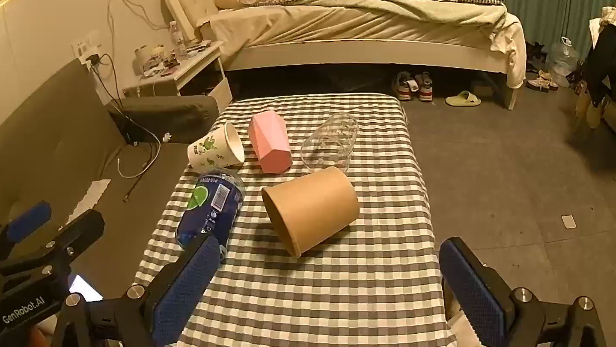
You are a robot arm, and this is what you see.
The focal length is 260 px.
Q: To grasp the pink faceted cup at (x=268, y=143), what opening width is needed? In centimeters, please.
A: The pink faceted cup at (x=268, y=143): about 5.6cm.
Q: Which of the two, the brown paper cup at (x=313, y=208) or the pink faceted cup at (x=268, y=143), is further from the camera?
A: The pink faceted cup is the farther one.
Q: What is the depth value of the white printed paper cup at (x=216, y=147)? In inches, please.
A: I'd say 15.1in.
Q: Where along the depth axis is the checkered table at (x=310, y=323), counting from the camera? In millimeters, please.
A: 239mm from the camera.
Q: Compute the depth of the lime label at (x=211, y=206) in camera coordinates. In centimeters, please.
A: I'd say 28.8cm.
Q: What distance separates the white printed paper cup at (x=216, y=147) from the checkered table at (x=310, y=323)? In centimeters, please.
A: It's about 28.5cm.
